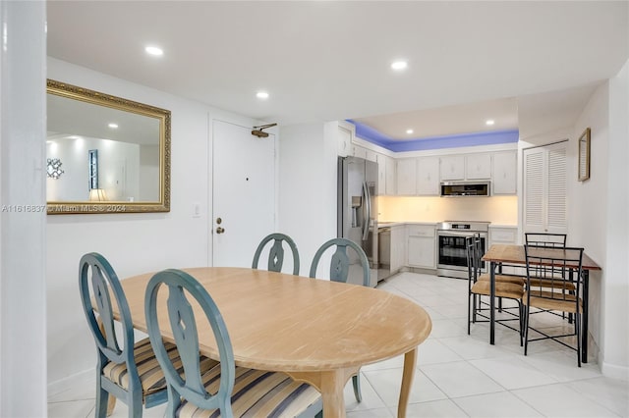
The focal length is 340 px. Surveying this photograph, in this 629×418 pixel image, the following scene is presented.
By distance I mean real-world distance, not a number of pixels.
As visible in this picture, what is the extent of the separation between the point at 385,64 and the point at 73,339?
2931 millimetres

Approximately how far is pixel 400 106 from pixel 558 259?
189cm

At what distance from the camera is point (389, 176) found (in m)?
6.12

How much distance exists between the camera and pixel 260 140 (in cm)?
402

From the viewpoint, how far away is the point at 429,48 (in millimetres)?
2078

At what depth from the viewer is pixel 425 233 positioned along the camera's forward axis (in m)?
5.91

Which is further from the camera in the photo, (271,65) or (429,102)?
(429,102)

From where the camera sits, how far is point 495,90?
2822mm

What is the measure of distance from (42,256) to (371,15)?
1.81 metres

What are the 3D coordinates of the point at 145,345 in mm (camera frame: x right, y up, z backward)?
(-930, -757, -1861)

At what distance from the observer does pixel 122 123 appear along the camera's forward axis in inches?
104

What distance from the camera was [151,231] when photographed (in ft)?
9.37

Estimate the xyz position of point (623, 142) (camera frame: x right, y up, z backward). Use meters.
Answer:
(2.22, 0.48, -2.43)

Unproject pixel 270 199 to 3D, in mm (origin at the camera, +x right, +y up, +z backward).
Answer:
(-540, 115, -4168)

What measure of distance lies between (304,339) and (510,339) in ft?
8.82

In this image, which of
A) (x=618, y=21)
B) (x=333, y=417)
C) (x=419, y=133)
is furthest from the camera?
(x=419, y=133)

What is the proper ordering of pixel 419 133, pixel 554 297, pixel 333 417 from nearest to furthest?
pixel 333 417 < pixel 554 297 < pixel 419 133

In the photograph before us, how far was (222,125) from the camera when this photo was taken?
3.53m

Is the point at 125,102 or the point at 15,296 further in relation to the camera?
the point at 125,102

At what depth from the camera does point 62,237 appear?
231cm

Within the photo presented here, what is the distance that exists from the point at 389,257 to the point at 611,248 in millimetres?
3064

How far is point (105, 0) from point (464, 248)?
549cm

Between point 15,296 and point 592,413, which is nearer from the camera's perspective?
point 15,296
